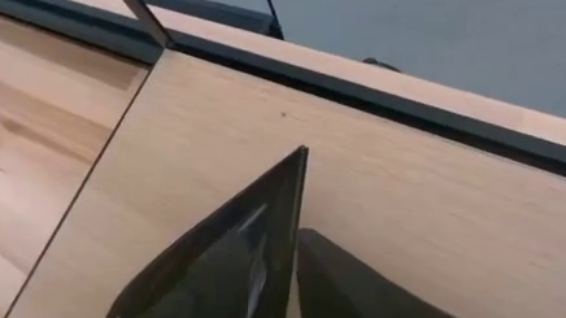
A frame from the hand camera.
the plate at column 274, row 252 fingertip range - 0.7 in
